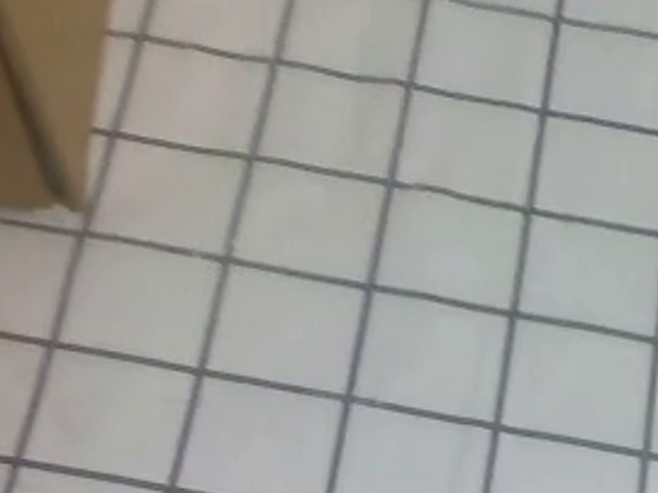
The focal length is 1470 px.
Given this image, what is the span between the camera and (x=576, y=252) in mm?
481

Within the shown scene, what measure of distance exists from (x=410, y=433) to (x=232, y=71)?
144 mm

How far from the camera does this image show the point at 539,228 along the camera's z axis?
486 mm

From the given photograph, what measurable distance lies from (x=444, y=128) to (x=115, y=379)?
5.46 inches

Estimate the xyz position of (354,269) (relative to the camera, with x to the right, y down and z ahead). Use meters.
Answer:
(0.008, 0.008, 0.480)

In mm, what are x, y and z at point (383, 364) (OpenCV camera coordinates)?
(17, 38, 465)

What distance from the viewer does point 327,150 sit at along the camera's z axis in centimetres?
50.0

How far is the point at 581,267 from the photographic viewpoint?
47.9cm

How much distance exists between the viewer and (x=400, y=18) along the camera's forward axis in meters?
0.52

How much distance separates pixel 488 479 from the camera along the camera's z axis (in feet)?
1.47

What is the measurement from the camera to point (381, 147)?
50.0cm

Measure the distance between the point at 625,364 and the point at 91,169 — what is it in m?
0.19

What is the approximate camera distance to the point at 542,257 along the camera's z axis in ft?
1.58

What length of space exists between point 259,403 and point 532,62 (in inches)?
6.15

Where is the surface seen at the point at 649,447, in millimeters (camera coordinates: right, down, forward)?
(100, 63, 451)

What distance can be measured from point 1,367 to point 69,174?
0.209ft

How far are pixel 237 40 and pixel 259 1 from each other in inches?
0.70

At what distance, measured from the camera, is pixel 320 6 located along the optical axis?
20.69 inches
